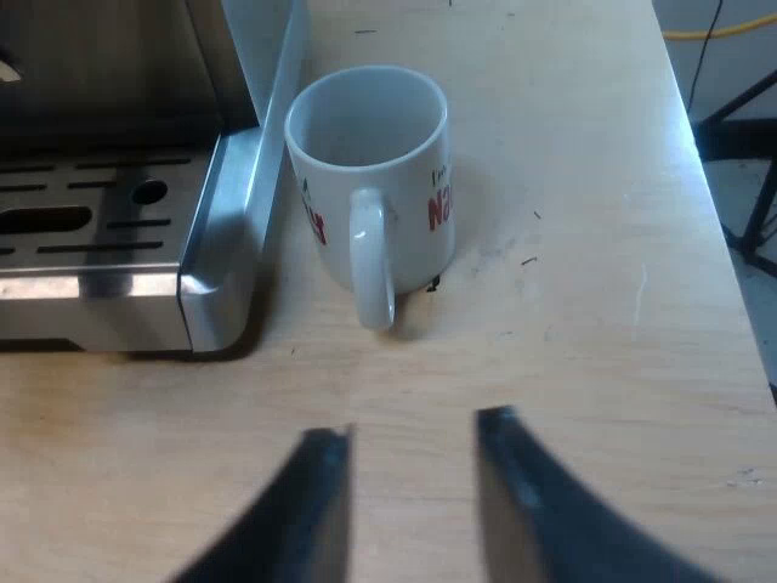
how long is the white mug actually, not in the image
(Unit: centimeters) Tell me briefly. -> Best guess, 14.0 centimetres.
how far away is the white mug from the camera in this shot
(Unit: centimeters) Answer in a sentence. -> The camera is 35.0 centimetres from the white mug.
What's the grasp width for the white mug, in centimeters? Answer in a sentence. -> I'd estimate 7.7 centimetres.
